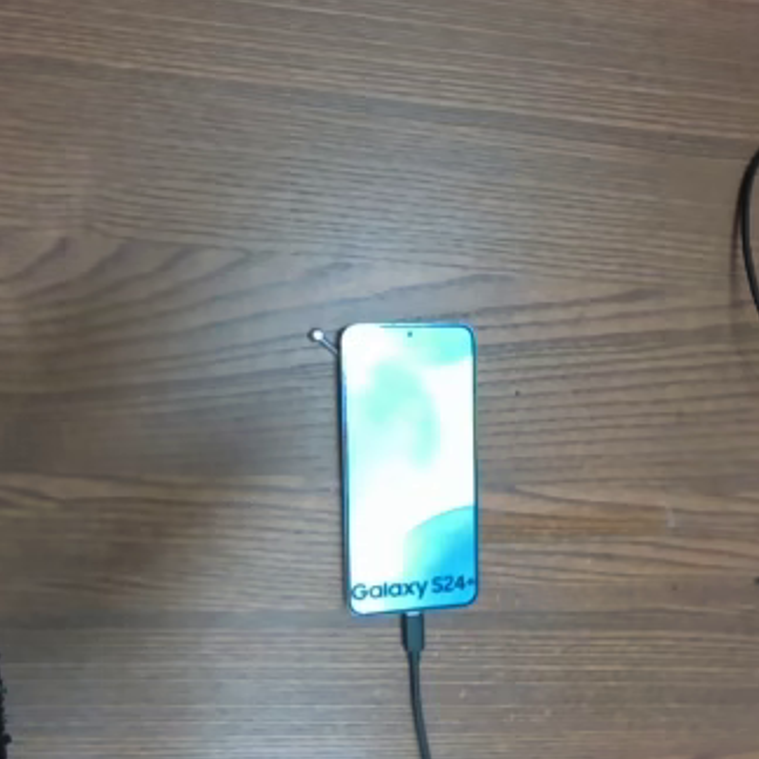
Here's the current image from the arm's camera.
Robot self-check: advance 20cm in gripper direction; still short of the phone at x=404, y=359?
Yep.
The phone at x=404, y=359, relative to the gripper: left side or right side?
Right.
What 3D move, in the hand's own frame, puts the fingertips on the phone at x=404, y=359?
Right 2.0cm, down 9.2cm, forward 30.8cm.
